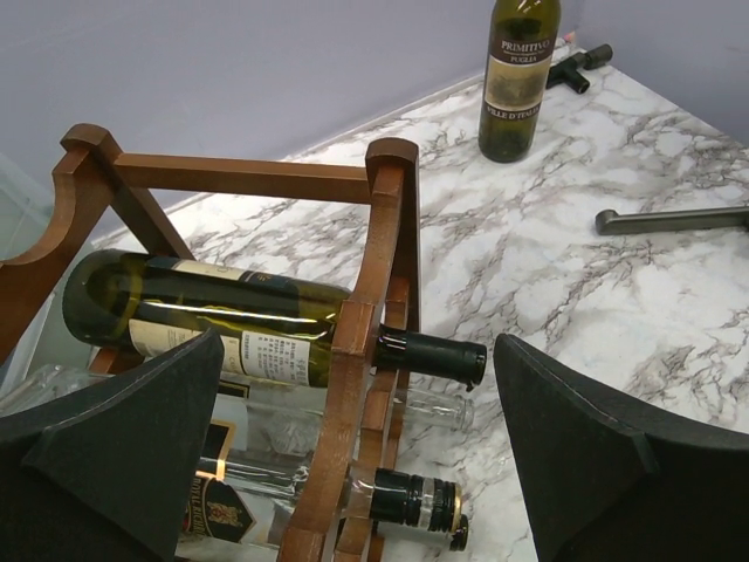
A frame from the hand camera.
For this image, determine the depth of the wine rack located at (97, 176).
a) 52.5 cm
b) 30.4 cm
Answer: b)
how much to nudge the hand left or right for the wine rack located at (97, 176)
a) right by 18.1 cm
b) left by 18.1 cm
Answer: b)
